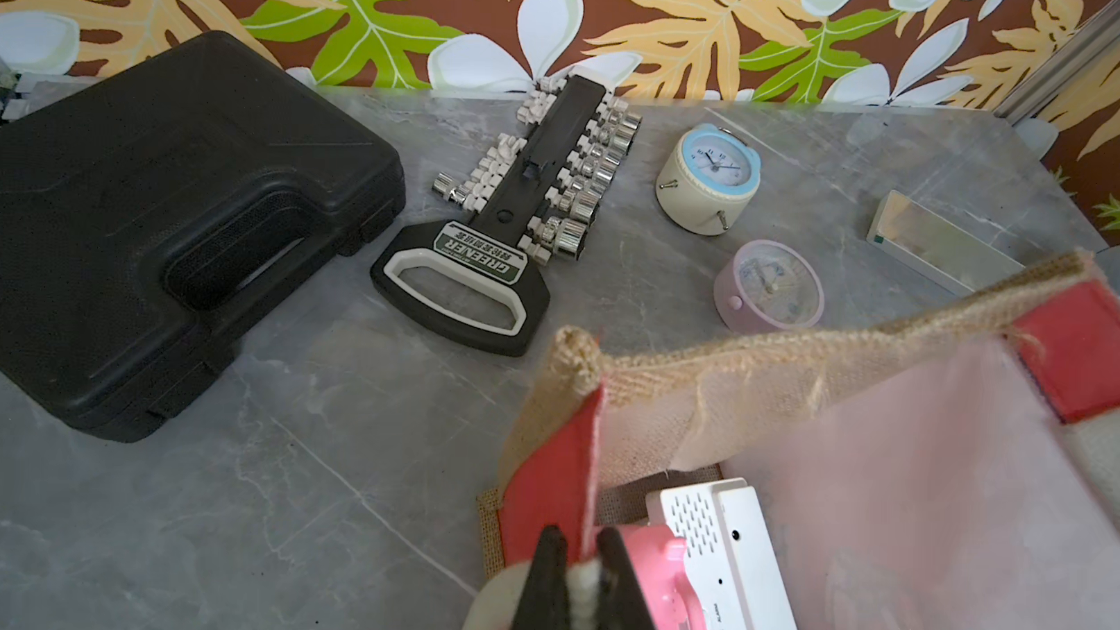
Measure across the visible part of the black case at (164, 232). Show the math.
True size: about 18.5 cm
Edges: (50, 105), (249, 327)
Size in the image = sqrt((249 - 50)^2 + (327 - 105)^2) = 298 px
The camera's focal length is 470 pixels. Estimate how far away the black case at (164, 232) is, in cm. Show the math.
Distance = focal length * true size / size in the image = 470 * 18.5 / 298 = 29.2 cm
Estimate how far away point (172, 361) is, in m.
0.256
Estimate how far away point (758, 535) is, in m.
0.244
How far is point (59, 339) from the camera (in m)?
0.235
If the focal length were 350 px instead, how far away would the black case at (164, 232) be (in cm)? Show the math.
Distance = focal length * true size / size in the image = 350 * 18.5 / 298 = 21.7 cm
